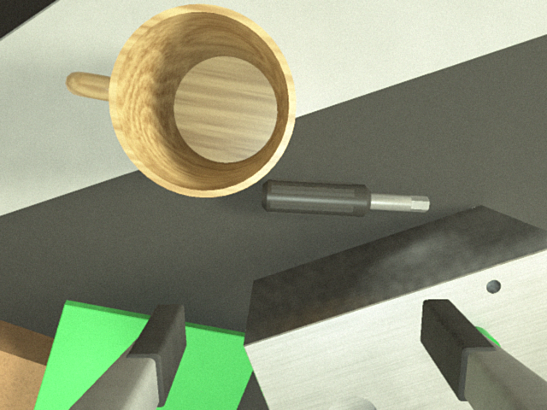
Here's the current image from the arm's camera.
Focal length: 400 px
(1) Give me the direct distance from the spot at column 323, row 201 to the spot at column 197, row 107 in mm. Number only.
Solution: 85
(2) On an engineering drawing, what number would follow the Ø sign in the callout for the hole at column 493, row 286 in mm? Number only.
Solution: 6
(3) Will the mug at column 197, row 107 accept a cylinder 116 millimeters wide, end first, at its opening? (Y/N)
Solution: N
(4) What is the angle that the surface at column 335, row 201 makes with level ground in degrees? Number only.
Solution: 8
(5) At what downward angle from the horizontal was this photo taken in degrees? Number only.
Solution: 78
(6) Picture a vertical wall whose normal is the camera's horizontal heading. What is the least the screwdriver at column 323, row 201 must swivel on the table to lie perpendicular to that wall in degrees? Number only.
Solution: 90
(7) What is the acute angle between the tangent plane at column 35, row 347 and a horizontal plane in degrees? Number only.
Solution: 90
